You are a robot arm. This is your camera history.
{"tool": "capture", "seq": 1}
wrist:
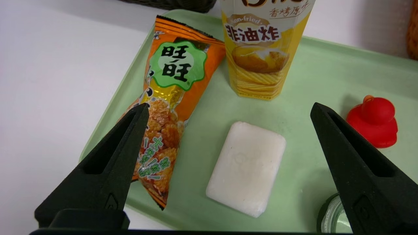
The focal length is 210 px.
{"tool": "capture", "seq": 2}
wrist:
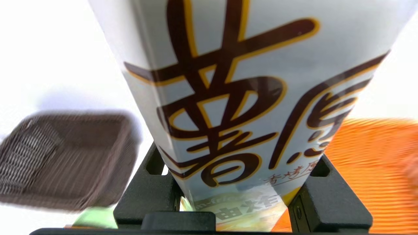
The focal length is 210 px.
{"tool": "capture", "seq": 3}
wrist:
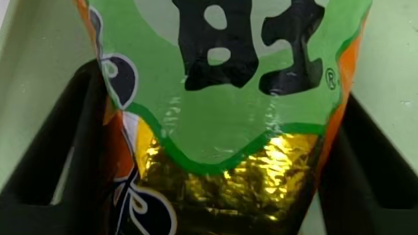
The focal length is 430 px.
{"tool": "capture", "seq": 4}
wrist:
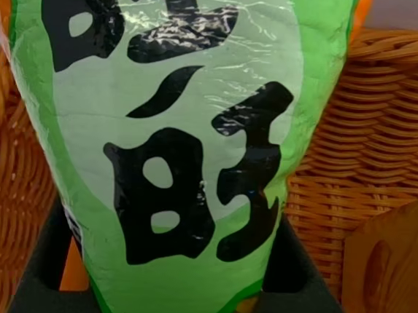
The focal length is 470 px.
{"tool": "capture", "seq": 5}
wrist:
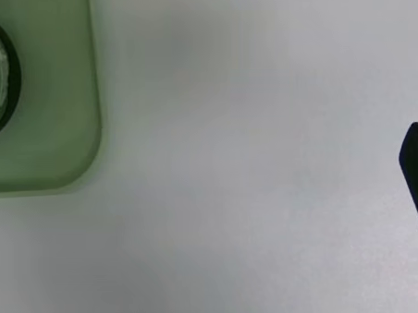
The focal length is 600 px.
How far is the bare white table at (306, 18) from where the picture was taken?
301 mm
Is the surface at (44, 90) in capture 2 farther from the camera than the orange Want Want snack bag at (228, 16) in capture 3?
yes
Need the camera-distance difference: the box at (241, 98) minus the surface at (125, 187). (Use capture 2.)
-408 mm
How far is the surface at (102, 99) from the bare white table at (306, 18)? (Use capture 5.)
108 mm
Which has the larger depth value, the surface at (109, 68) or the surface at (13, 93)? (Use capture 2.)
the surface at (13, 93)
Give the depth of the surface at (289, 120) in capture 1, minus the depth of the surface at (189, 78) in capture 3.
168 mm
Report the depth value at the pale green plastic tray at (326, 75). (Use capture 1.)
263 mm
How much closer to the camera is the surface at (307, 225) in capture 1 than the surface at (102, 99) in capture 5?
97 mm
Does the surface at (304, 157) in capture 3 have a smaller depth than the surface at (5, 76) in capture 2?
yes
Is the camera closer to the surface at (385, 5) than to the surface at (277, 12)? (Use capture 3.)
no
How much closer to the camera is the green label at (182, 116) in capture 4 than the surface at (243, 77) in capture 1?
161 mm
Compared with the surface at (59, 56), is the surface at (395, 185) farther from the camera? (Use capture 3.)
no
